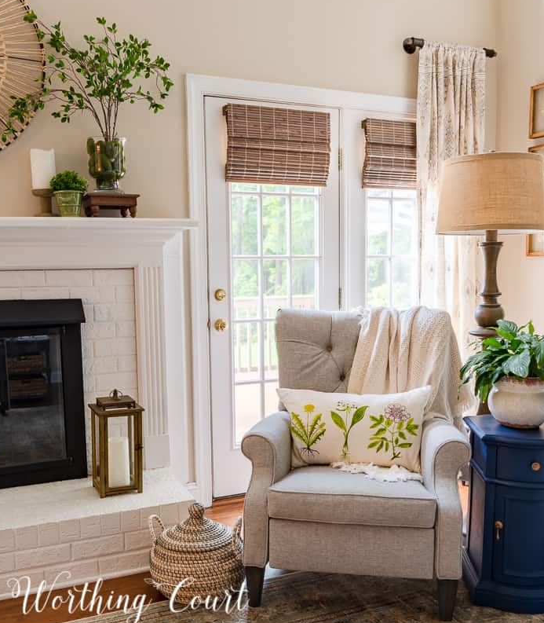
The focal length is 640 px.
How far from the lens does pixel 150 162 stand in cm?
299

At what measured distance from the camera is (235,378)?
10.9 ft

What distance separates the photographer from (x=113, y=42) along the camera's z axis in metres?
2.85

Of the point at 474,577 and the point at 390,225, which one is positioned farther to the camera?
the point at 390,225

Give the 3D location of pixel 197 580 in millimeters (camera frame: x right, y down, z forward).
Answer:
(-258, 928, 2205)

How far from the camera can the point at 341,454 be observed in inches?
93.7

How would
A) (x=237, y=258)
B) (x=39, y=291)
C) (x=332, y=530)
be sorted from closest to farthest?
(x=332, y=530), (x=39, y=291), (x=237, y=258)

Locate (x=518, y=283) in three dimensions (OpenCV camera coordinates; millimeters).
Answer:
(1433, -164, 3706)

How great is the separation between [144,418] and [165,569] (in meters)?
0.83

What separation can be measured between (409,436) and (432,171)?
1.73 meters

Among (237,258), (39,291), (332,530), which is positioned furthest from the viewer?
(237,258)

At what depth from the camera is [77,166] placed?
284cm

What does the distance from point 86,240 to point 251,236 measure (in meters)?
0.88

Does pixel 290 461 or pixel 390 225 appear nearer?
pixel 290 461

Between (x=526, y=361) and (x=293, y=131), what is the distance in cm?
172

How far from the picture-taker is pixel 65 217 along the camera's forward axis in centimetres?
264

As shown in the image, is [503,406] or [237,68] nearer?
[503,406]

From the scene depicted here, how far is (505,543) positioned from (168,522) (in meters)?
1.26

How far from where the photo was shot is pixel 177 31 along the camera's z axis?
9.77ft

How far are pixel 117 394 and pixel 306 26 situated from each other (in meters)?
2.06

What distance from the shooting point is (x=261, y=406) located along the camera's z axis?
3.39 m

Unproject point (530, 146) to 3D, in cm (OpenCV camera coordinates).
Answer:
(144, -92, 355)

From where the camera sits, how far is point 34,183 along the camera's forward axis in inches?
105
